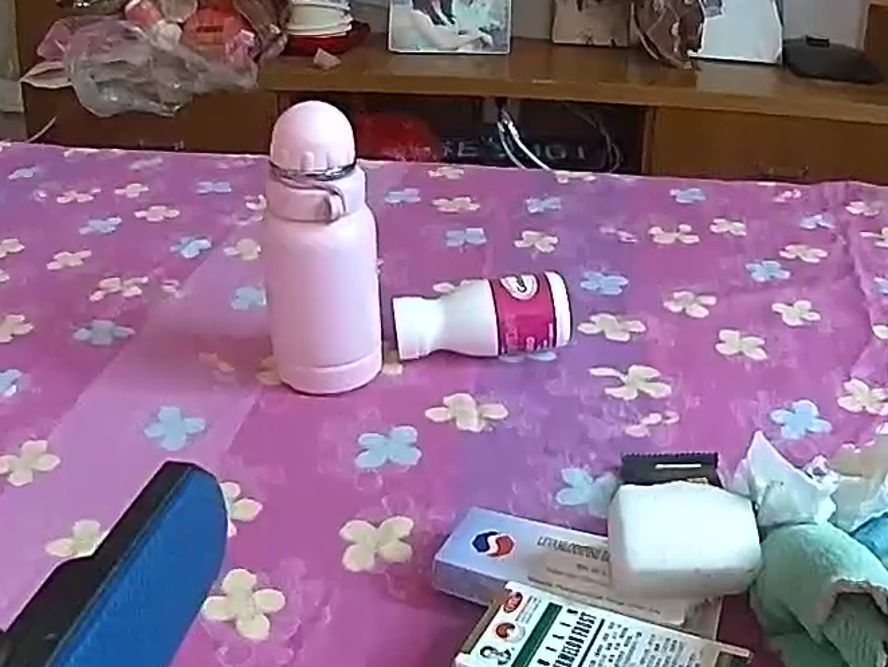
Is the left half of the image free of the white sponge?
yes
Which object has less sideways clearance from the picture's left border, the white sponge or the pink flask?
the pink flask
